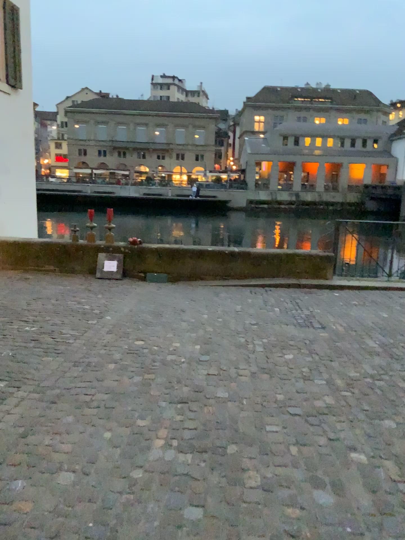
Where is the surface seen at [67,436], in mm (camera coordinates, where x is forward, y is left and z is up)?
(2529, 760, -978)

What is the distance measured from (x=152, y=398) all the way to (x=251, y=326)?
2037 mm

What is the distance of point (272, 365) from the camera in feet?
12.4

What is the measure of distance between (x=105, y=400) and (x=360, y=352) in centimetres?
241

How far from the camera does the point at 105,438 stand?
2.52 meters

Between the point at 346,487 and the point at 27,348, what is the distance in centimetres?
298

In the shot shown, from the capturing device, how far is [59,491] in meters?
2.04

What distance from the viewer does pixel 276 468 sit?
7.47 feet

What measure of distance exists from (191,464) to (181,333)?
2369 mm

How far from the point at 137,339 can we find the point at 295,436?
2.16 metres

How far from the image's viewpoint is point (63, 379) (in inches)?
132

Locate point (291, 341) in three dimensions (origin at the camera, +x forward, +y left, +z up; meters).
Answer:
(4.41, -0.88, -0.77)

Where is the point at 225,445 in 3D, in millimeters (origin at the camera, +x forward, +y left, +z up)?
(2480, -134, -1006)

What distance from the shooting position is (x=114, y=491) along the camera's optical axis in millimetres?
2053

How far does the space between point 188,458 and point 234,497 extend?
38 centimetres

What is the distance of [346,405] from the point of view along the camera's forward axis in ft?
9.92

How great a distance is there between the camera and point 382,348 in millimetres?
4277

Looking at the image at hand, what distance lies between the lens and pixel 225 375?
3.51m
